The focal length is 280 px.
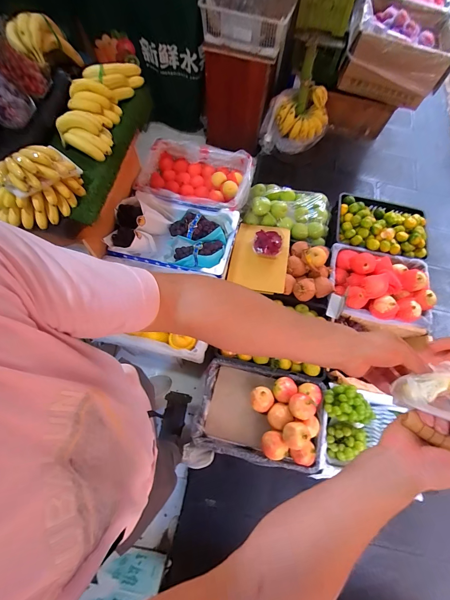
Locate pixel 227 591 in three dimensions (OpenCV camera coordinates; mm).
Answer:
(3, 286, 274)

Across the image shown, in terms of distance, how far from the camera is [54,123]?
0.920m

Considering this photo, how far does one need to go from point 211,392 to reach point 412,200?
2.030m

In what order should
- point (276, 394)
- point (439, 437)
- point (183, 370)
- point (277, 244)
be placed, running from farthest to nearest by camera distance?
point (183, 370) → point (277, 244) → point (276, 394) → point (439, 437)

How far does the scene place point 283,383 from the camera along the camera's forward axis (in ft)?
3.782

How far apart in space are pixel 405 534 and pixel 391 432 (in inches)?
53.45

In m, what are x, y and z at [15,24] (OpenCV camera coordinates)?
(-0.732, -0.963, 0.980)

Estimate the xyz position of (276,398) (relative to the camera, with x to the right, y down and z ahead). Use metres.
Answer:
(0.210, 0.405, 1.150)

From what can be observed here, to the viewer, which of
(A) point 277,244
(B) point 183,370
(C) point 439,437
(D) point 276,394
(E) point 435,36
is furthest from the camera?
(E) point 435,36

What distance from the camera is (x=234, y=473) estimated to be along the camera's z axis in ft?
4.100

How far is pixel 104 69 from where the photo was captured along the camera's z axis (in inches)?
38.41

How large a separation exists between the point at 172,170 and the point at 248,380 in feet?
3.964

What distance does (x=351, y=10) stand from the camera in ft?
5.131

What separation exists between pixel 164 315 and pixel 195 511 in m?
1.305

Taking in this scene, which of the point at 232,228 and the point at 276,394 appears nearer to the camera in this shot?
the point at 276,394

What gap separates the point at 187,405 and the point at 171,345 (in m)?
0.521

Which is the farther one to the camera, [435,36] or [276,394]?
[435,36]

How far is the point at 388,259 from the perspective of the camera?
1413 millimetres

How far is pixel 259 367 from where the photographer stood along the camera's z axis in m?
1.213

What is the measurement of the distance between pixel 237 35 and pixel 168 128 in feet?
3.216

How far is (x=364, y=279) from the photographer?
1.343 meters

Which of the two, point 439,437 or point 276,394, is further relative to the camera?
point 276,394

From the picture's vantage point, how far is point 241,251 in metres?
1.404
